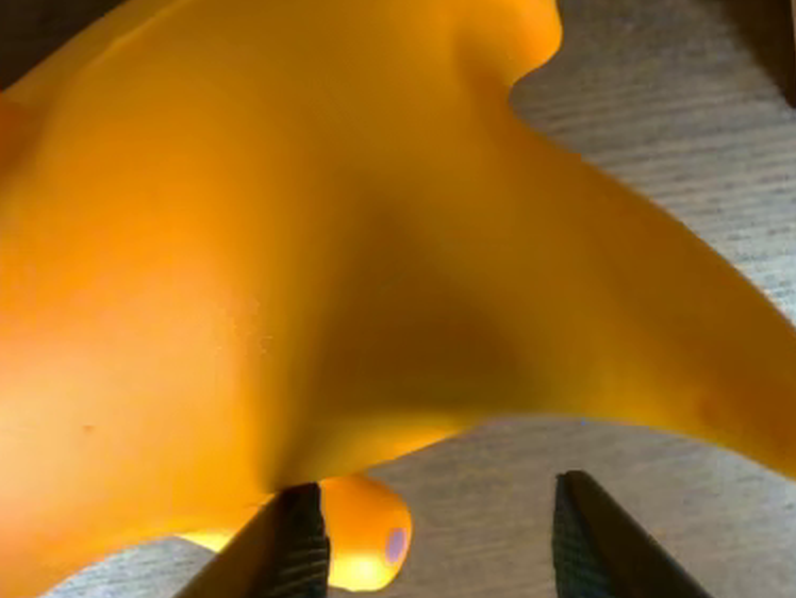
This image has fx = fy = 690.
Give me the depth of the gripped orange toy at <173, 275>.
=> 8.7 cm
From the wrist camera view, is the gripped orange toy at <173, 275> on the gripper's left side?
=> Yes
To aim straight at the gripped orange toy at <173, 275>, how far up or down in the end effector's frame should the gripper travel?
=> Up by 3.3 cm
